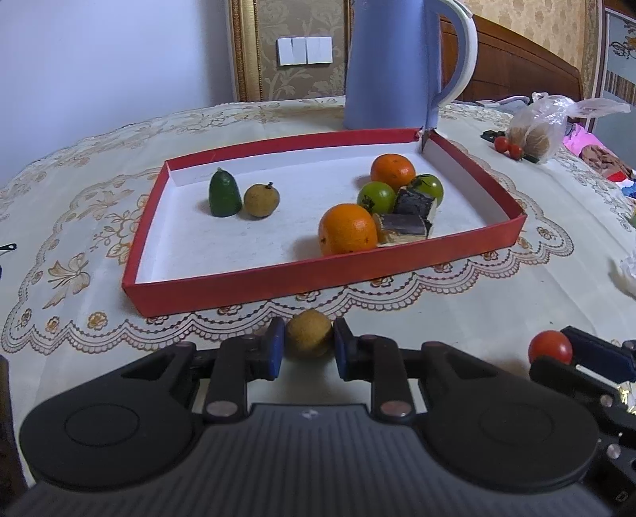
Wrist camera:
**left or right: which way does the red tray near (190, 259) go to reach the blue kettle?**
Right

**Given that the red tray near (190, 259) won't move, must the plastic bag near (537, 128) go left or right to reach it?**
Left

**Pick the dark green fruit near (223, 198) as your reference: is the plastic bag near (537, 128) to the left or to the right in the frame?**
Right

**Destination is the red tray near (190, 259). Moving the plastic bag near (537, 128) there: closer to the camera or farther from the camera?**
Closer

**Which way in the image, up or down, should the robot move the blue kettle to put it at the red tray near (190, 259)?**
Down

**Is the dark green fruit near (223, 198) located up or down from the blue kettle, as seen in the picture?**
Down

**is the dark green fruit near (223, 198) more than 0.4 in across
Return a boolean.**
True

